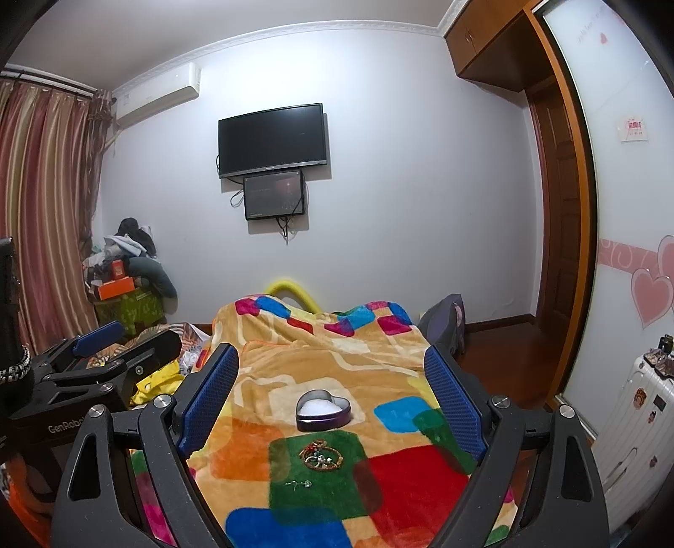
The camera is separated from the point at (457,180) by 1.57 m.
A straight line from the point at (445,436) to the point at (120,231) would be 2.37 m long.
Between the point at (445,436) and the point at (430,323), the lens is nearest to the point at (445,436).
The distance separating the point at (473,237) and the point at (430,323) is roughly 0.72 m.
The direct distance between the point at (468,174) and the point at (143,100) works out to 2.60 m.
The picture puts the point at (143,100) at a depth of 1.32 m.
